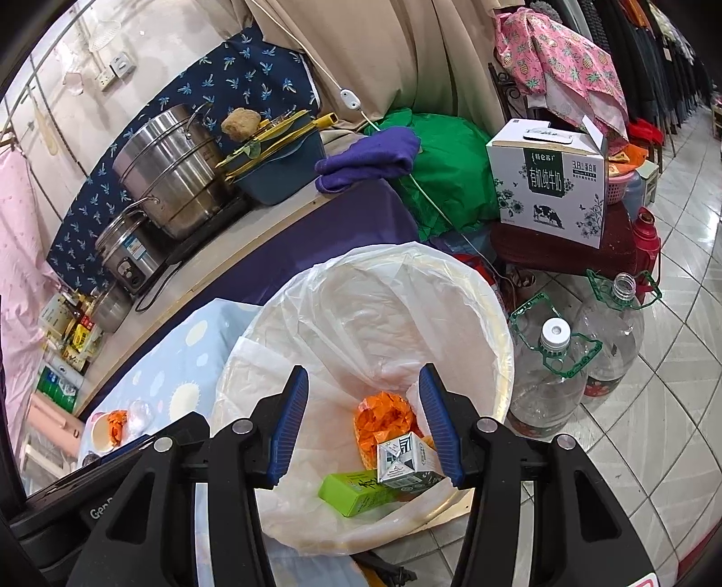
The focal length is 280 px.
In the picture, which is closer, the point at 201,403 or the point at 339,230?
the point at 201,403

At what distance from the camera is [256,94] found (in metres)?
0.667

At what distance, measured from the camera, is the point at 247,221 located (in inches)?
21.93

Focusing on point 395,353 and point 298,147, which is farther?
point 298,147

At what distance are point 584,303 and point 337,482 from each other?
2.283 feet

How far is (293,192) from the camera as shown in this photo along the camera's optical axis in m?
0.523

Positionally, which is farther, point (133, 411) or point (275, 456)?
point (133, 411)

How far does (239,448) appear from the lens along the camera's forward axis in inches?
2.59

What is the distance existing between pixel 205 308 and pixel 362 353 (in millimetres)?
306

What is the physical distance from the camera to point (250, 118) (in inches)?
22.87

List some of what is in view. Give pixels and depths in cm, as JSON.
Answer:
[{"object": "white milk box", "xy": [548, 181], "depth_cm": 44.2}, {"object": "small milk carton", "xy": [404, 463], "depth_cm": 23.2}]

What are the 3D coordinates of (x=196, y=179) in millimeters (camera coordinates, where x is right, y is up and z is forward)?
(-398, 298, 539)

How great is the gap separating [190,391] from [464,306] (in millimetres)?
339

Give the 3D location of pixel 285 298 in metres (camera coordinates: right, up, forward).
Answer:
(-0.077, 0.005, 0.273)

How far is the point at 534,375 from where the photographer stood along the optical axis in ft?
1.644

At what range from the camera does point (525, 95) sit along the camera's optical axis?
56.2 cm

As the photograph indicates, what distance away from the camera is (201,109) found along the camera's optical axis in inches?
17.78

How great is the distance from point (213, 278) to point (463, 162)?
1.877 feet
